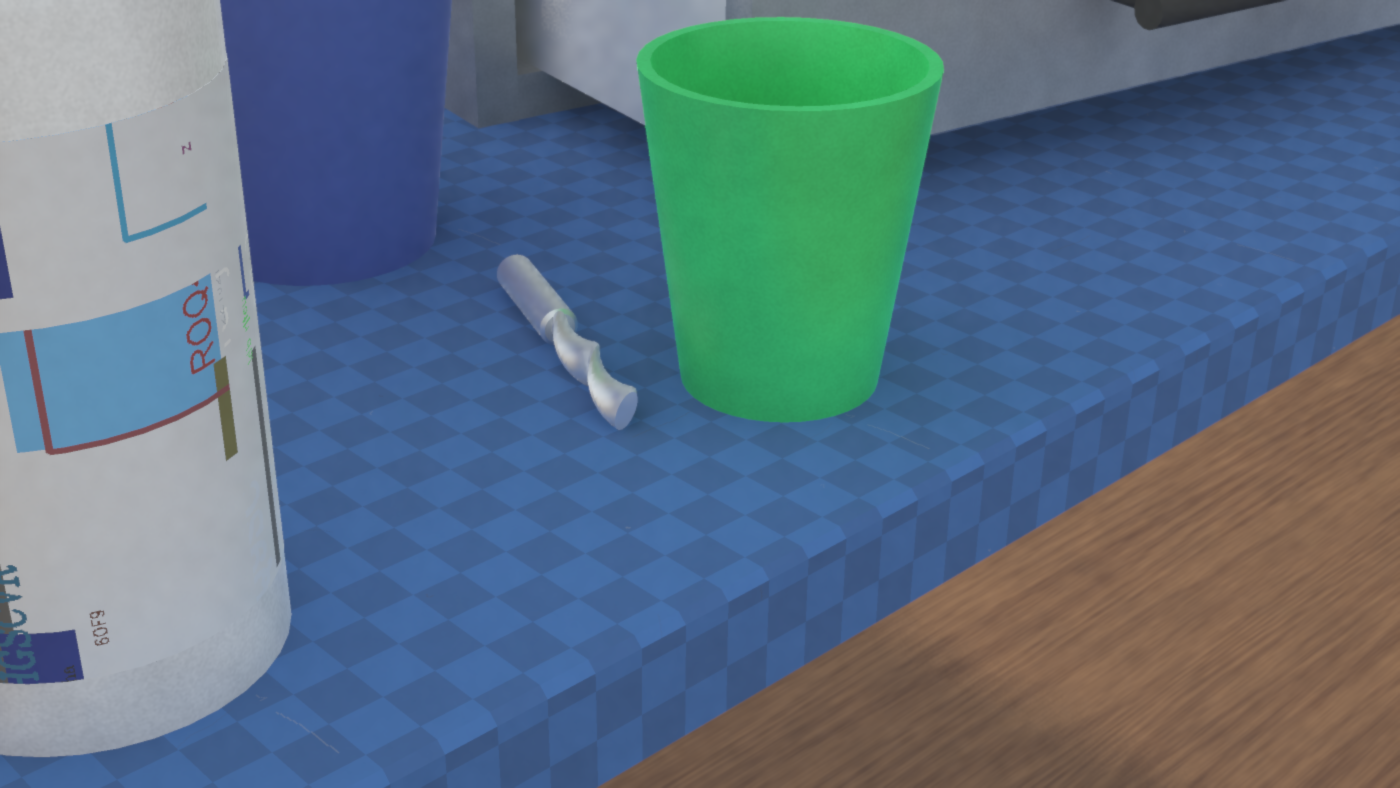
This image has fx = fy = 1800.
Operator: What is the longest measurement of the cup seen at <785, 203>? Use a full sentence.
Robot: The estimate for the length of the cup seen at <785, 203> is 9.2 cm.
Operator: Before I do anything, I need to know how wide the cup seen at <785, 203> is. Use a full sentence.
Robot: The width of the cup seen at <785, 203> is 5.5 cm.
